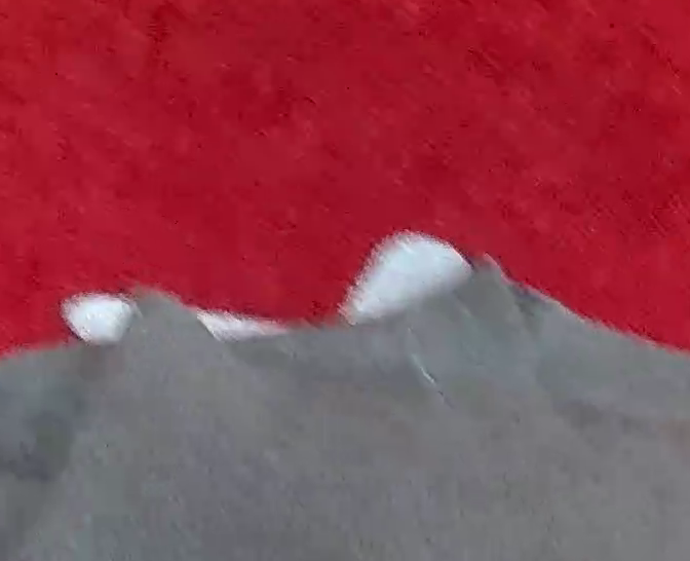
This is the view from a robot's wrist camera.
How far from the camera would you say the spot at (110, 201) is?
1. 0.088 m
2. 0.175 m
=> 2.
How far are the spot at (626, 188) and the spot at (115, 379) from each other?
1. 0.162 m
2. 0.045 m
3. 0.024 m
4. 0.086 m
=> 1.
Say the depth of the spot at (646, 368).
1. 0.287 m
2. 0.167 m
=> 2.
What is the Euclidean distance between the spot at (338, 31) and the spot at (646, 368)?
1. 0.122 m
2. 0.062 m
=> 1.
